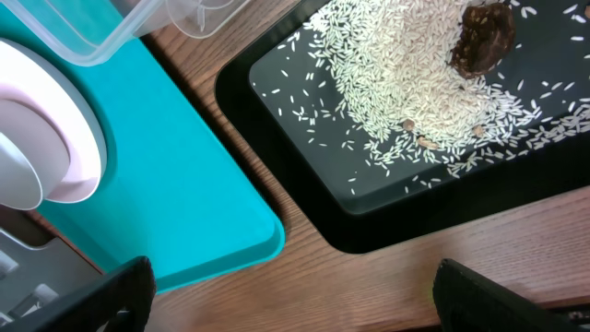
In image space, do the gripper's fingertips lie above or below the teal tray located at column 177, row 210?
Below.
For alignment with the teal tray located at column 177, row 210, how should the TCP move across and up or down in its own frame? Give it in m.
0.133 meters left, then 0.119 meters down.
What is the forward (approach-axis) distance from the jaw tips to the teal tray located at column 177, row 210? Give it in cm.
About 21.7 centimeters.
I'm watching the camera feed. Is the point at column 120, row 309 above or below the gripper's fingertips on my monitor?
Below.
